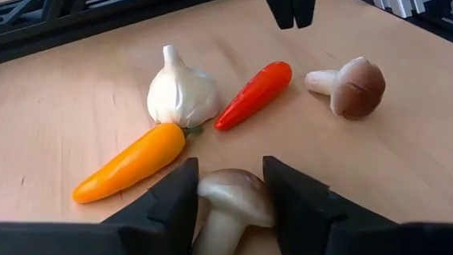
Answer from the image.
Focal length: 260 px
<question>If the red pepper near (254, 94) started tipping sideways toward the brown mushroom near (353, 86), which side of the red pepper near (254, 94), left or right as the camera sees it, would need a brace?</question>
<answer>right</answer>
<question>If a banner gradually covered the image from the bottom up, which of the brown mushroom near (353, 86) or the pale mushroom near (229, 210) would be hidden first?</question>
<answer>the pale mushroom</answer>
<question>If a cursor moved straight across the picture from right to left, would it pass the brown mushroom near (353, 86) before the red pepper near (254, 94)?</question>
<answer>yes</answer>
